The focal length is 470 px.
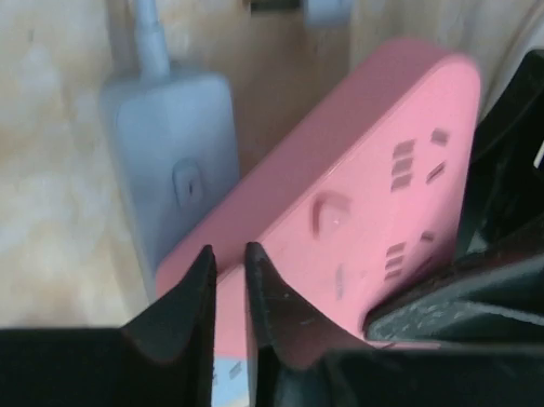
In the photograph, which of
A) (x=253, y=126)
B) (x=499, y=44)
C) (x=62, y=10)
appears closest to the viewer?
(x=62, y=10)

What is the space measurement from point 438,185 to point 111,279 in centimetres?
13.7

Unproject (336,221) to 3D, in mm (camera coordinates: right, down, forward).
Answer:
(20, 6, 150)

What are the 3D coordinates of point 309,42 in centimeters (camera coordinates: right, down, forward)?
(1.5, -6.7, 19.4)

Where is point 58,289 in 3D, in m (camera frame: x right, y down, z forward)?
(-0.089, 0.036, 0.188)

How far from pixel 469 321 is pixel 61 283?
16.4cm

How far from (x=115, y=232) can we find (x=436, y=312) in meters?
0.130

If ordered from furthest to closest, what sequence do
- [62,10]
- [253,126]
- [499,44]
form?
[499,44], [253,126], [62,10]

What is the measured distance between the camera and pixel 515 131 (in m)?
0.200

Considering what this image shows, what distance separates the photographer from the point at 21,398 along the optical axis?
0.030 metres

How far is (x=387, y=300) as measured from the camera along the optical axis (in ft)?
0.620

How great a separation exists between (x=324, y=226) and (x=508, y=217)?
0.361ft

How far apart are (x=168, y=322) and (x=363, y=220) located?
9.0 cm

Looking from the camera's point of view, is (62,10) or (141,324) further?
(62,10)

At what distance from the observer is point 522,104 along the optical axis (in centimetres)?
19.8

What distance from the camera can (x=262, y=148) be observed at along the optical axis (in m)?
0.208

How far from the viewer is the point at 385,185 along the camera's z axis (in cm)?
15.3

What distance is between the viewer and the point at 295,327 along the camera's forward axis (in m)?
0.083

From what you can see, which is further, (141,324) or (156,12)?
(156,12)

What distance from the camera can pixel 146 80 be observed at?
5.95 inches

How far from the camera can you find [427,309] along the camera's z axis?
0.182m

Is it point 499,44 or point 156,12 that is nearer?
point 156,12

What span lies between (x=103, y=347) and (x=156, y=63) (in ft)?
0.440
